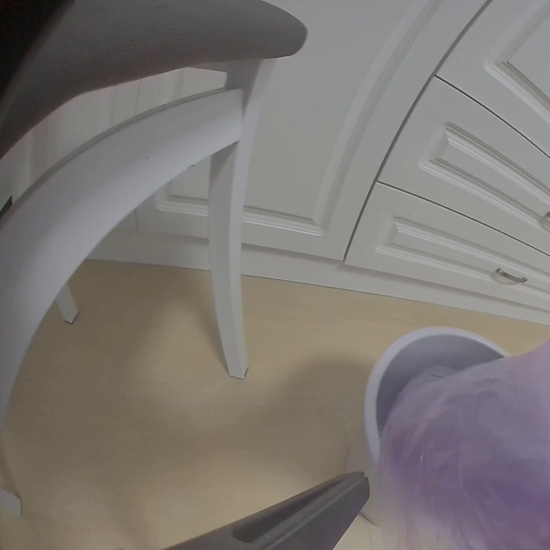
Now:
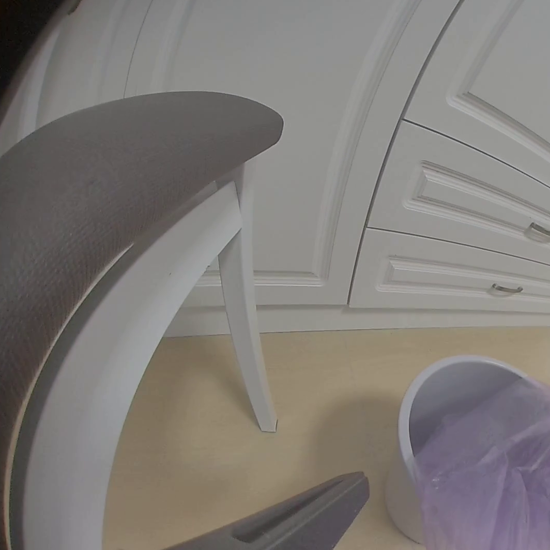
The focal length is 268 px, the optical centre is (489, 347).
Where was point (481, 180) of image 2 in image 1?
[505, 156]
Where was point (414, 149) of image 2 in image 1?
[441, 108]
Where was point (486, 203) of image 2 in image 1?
[505, 181]
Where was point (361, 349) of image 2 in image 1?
[349, 310]
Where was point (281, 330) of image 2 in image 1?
[270, 276]
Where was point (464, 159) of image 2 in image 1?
[491, 131]
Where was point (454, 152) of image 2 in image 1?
[482, 120]
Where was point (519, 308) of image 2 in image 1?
[520, 299]
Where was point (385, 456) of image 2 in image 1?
[353, 424]
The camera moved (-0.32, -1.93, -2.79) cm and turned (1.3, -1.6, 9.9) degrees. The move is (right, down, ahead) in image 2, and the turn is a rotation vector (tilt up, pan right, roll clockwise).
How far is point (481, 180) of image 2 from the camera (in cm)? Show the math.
Match in image 1: (505, 156)
Lens distortion: too large to triangulate
Depth ≈ 43.9 cm
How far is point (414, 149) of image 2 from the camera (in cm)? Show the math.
Match in image 1: (441, 108)
Lens distortion: too large to triangulate
Depth ≈ 34.4 cm
